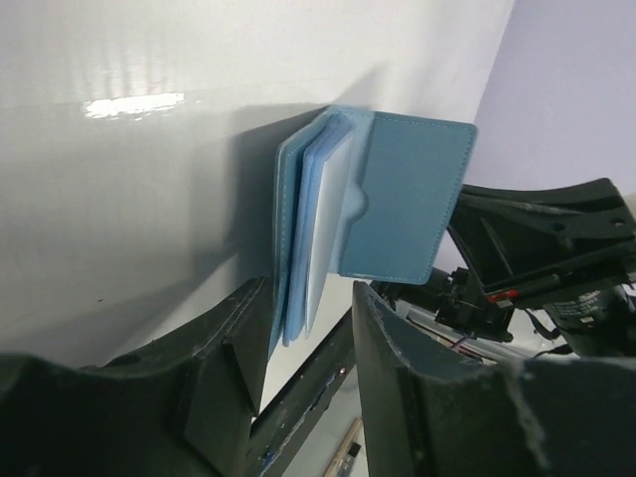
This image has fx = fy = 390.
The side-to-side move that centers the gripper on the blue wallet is 29 mm right.
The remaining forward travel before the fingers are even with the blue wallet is 80 mm.
